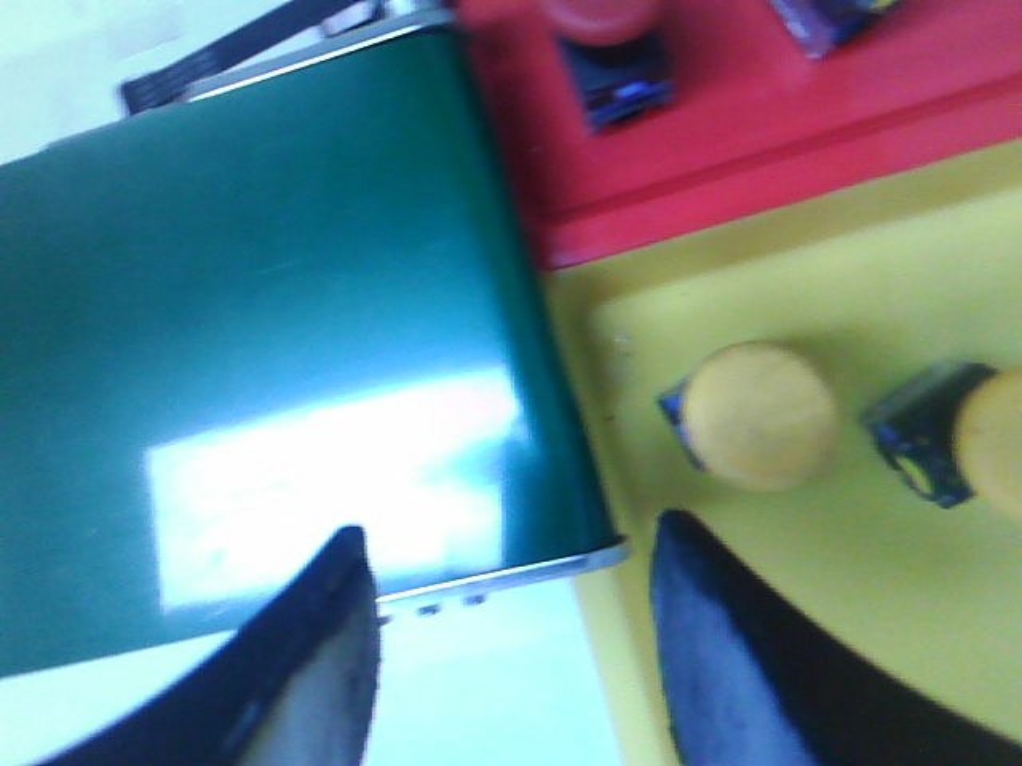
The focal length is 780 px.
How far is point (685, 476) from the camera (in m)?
0.277
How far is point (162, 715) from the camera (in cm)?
6.9
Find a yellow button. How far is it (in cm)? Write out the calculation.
Pixel: (757, 410)
Edge pixels: (743, 343), (779, 489)
Span in the image = sqrt((779 - 743)**2 + (489 - 343)**2) = 150 px
Real span ~ 3.8 cm
Distance = focal length * real span / span in the image = 780 * 3.8 / 150 = 19.8 cm
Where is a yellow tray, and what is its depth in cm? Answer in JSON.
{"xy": [888, 278], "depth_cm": 27.0}
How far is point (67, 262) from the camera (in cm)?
23.1
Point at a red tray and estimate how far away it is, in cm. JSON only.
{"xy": [768, 126], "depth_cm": 27.4}
